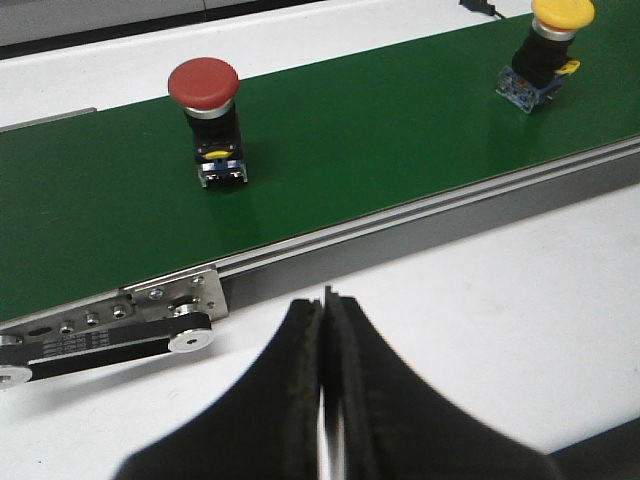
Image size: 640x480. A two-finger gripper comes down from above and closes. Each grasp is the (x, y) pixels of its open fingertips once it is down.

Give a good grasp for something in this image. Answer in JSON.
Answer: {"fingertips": [[160, 128], [263, 108]]}

